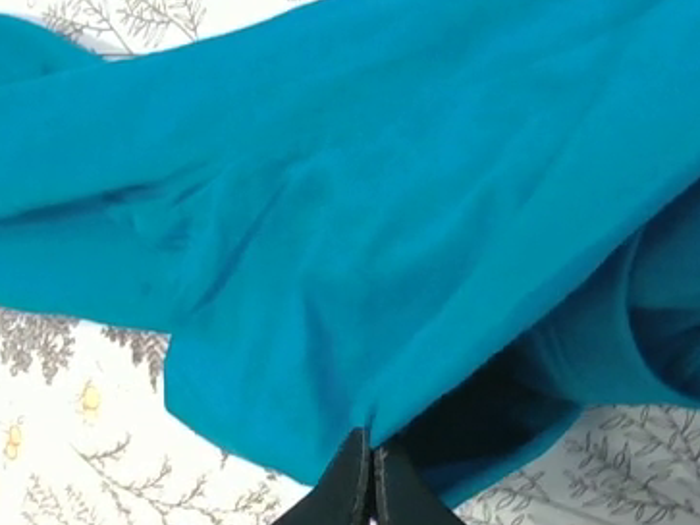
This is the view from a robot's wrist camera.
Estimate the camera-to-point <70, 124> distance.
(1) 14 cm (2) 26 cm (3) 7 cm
2
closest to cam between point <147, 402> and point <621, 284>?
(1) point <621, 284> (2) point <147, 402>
1
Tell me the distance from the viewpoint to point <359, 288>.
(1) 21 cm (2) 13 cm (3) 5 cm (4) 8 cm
1
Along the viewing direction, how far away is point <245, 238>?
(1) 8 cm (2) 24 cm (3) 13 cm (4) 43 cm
2
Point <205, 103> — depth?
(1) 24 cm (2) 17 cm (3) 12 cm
1
